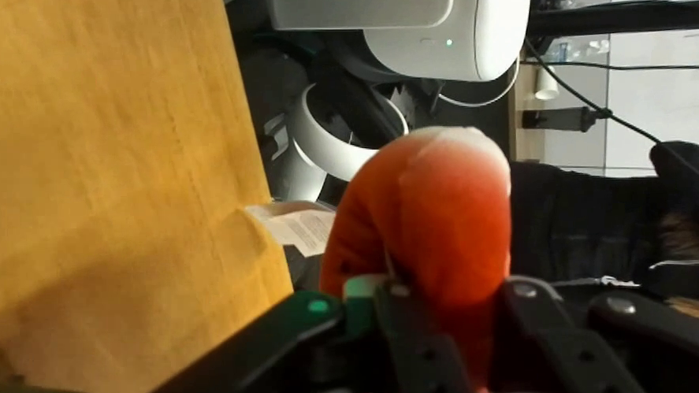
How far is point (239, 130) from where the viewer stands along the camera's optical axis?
261 mm

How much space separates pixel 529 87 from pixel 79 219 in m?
1.962

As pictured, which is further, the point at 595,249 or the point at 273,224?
the point at 595,249

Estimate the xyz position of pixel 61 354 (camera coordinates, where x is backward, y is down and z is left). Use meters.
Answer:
(-0.185, 0.051, 0.094)

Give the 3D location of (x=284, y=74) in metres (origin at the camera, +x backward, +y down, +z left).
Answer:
(-0.441, -0.094, 0.051)

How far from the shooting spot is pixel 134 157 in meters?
0.207

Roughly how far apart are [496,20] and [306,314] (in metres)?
0.283

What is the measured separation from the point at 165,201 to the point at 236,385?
0.464 ft

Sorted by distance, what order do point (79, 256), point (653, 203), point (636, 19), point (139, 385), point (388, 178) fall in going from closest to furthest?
point (388, 178) → point (79, 256) → point (139, 385) → point (636, 19) → point (653, 203)

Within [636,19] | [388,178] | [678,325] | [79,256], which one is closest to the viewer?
[678,325]

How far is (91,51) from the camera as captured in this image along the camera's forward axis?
0.189 metres

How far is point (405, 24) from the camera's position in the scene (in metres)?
0.356

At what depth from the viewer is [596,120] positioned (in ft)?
6.264

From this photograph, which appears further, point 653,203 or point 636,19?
point 653,203

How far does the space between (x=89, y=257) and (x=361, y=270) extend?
0.322 ft

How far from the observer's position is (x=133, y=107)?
0.676ft

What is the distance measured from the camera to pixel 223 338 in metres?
0.259

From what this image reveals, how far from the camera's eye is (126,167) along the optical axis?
20.5 cm

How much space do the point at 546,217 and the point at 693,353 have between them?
1157 millimetres

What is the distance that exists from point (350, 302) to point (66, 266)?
0.107m

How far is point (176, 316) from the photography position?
23.1 cm

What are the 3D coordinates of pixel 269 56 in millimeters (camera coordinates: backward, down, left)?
(-436, -107, 61)

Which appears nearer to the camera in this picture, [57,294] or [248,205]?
[57,294]
